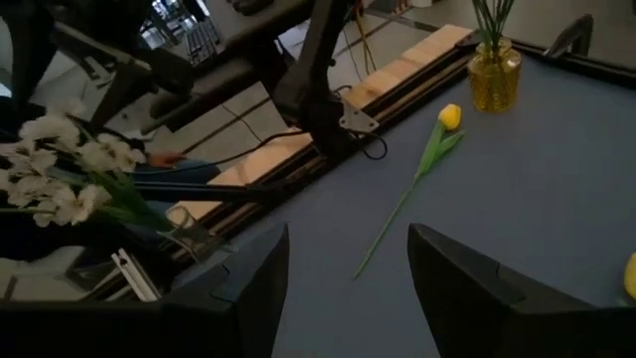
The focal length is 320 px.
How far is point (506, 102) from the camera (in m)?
0.502
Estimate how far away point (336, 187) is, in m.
0.537
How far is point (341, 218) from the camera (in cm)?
49.2
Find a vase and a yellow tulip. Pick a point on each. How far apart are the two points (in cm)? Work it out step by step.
Vase: pixel (493, 68), depth ≈ 47.2 cm
Yellow tulip: pixel (449, 117), depth ≈ 50.4 cm
Offset across the image ≈ 8.6 cm
Depth offset = 50.4 - 47.2 = 3.2 cm
Distance = √(offset across the image² + depth offset²) = √(8.6² + 3.2²) = 9.2 cm
